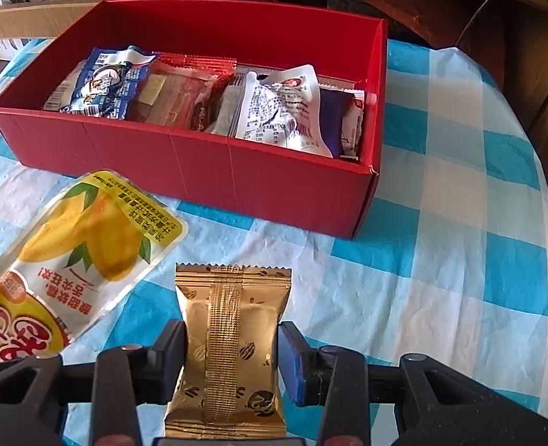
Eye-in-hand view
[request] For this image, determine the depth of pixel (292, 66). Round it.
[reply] 34 cm
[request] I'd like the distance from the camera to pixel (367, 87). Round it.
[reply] 31 cm
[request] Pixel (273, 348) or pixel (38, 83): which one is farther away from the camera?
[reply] Pixel (38, 83)
